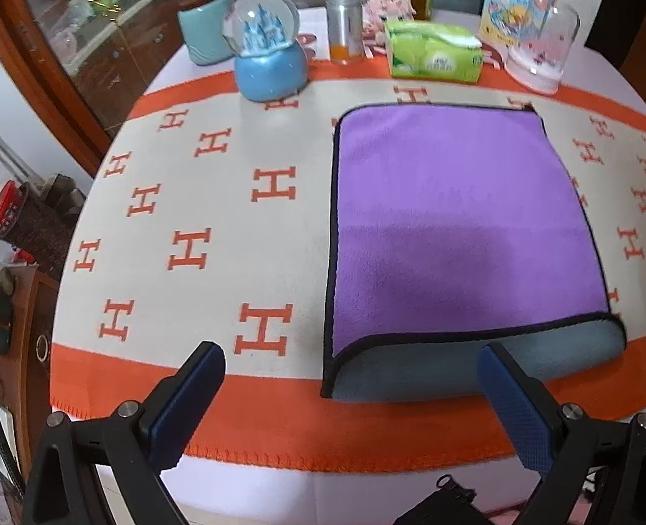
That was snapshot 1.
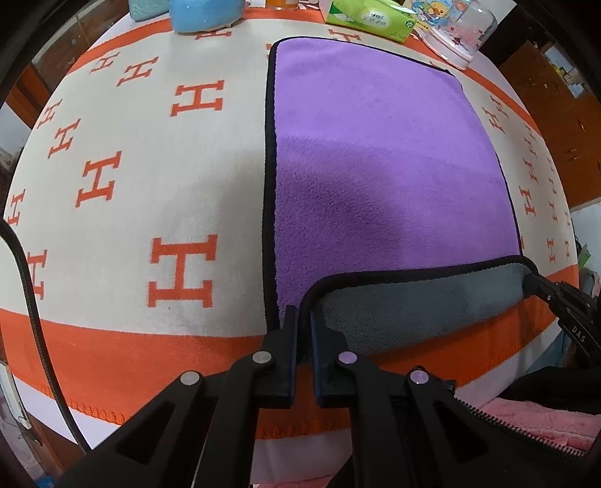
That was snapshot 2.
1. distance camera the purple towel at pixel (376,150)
16.1 centimetres
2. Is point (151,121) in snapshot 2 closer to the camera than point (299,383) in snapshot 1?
yes
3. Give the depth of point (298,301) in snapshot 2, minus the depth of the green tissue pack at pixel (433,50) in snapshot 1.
-18.1 centimetres
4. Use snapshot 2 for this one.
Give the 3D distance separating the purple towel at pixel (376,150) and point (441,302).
12.5 centimetres
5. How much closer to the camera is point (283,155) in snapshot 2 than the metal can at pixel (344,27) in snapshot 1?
18.9 centimetres
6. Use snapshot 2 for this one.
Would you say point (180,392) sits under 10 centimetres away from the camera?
yes
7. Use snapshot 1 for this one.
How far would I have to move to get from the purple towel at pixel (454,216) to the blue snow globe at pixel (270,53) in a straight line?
28.9 centimetres
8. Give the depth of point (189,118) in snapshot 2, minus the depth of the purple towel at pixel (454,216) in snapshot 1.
-11.8 centimetres
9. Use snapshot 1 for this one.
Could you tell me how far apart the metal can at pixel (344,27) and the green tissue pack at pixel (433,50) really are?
13.0 centimetres
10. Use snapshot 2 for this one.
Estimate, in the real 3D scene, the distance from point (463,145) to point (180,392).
30.3 centimetres
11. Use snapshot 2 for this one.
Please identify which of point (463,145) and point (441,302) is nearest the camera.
point (441,302)
